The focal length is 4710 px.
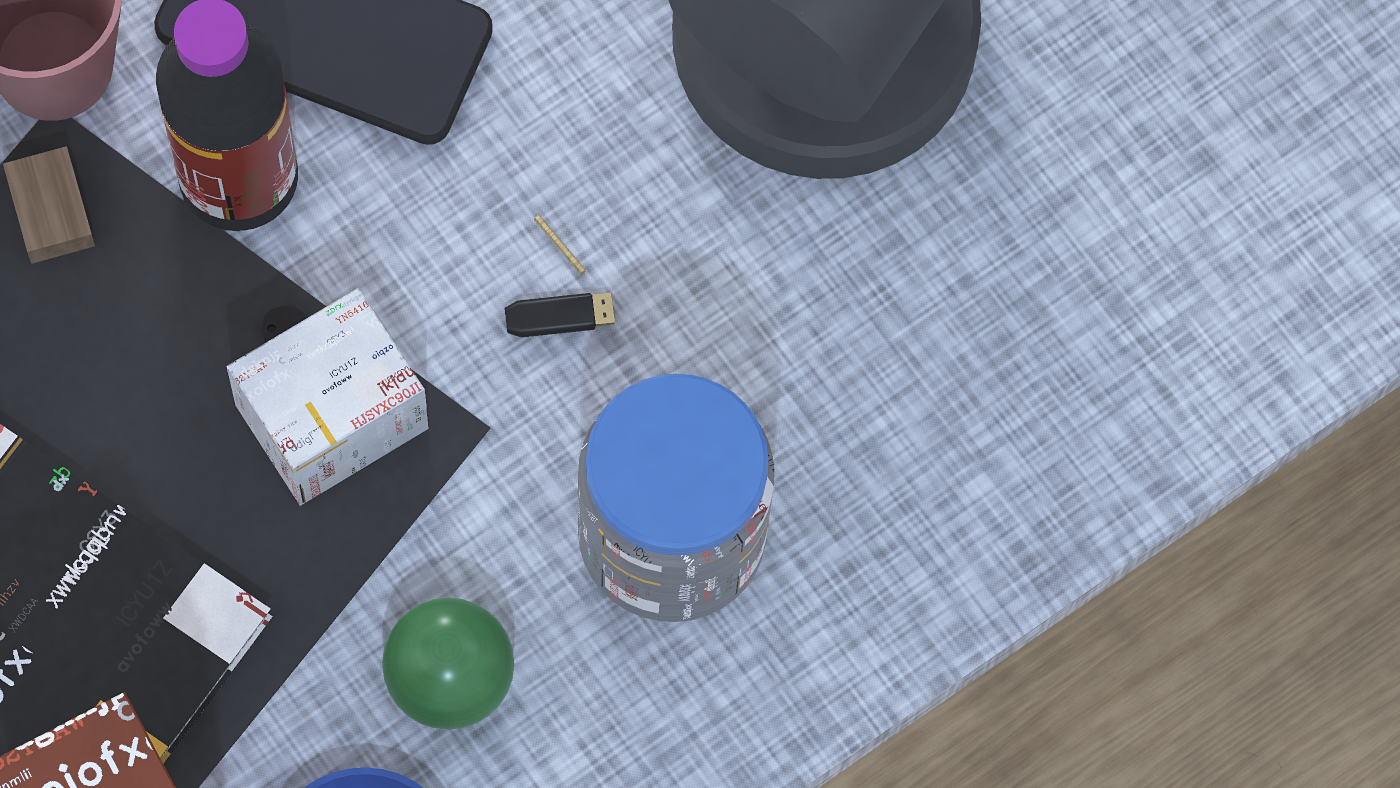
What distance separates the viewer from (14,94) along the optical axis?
2080 millimetres

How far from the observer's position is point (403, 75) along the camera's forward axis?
2.126 metres

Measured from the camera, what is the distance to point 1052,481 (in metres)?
2.085

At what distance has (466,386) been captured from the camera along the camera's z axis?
2091mm

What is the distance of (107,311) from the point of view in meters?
2.096

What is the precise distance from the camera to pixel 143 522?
2053 millimetres

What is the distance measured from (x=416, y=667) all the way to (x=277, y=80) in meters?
0.256

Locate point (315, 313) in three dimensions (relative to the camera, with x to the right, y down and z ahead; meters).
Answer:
(-0.166, -0.035, 2.037)

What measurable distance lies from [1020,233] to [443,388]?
0.882 feet

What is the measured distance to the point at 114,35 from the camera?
206.5 centimetres

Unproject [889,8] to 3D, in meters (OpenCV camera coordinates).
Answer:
(0.080, -0.163, 1.997)

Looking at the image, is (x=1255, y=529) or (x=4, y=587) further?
(x=1255, y=529)

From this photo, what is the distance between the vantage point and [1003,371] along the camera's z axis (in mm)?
2100

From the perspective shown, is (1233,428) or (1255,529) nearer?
(1233,428)

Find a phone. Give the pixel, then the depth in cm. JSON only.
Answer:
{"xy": [370, 55], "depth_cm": 212.9}

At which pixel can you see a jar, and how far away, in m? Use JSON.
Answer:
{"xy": [674, 497], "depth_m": 1.958}

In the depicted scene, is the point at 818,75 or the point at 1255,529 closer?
the point at 818,75

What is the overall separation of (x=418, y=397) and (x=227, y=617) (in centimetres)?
12.7

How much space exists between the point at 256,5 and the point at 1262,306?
1.555ft
